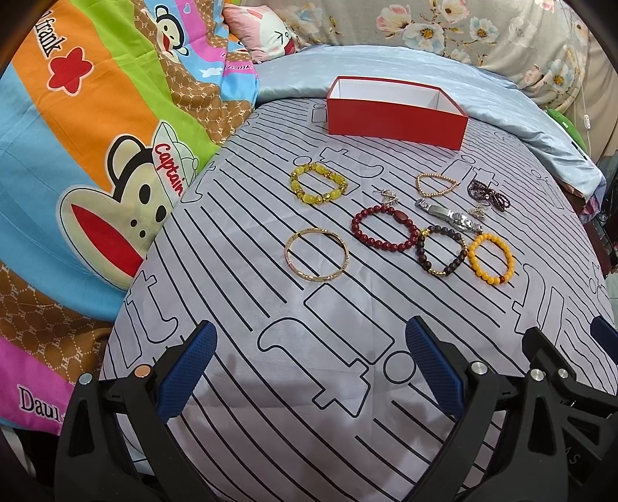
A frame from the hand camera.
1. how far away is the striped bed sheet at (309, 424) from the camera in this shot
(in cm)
13.3 centimetres
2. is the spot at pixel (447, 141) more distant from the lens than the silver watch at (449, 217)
yes
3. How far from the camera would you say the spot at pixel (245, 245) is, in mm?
233 millimetres
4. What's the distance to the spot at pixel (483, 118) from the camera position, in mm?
389 millimetres
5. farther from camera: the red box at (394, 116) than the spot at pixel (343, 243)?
yes
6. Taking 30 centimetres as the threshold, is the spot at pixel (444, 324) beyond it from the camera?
no
